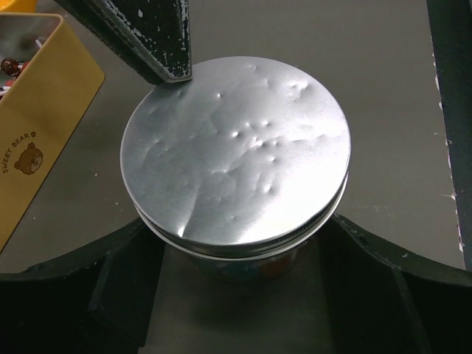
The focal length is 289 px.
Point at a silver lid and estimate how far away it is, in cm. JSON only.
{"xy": [236, 147], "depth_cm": 9.6}
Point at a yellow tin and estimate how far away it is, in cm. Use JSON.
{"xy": [37, 147], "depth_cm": 18.5}
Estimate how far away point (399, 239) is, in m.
0.14
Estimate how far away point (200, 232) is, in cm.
8.4
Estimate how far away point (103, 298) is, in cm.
7.8
